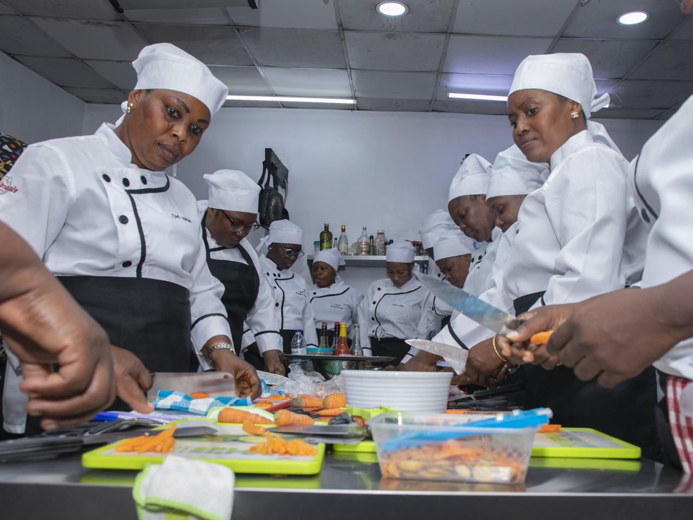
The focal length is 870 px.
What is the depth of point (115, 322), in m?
1.949
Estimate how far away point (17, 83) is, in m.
5.048
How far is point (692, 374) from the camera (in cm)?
133.7
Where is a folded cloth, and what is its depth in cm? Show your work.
Pixel: (194, 403)
Opposite edges: (154, 401), (252, 403)
Apparent size = sqrt((252 - 154)^2 + (403 - 401)^2) = 98 px
True size: about 19.5 cm
Distance = focal length * true size / apparent size = 870 * 19.5 / 98 = 173.1 cm
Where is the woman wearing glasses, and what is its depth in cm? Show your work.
Pixel: (240, 265)
Opposite edges: (220, 170), (267, 371)
Apparent size = sqrt((267 - 220)^2 + (371 - 170)^2) = 206 px
True size: about 85.1 cm
Distance = focal length * true size / apparent size = 870 * 85.1 / 206 = 359.4 cm
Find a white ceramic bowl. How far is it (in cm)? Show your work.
Pixel: (397, 390)
Opposite edges: (344, 387), (447, 392)
Apparent size = sqrt((447 - 344)^2 + (392 - 387)^2) = 103 px
True size: about 17.7 cm
Distance = focal length * true size / apparent size = 870 * 17.7 / 103 = 149.5 cm
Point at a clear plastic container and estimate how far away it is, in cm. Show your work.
Pixel: (450, 448)
Opposite edges: (373, 439), (529, 455)
Apparent size = sqrt((529 - 373)^2 + (455 - 439)^2) = 157 px
True size: about 21.6 cm
Distance = focal length * true size / apparent size = 870 * 21.6 / 157 = 119.7 cm
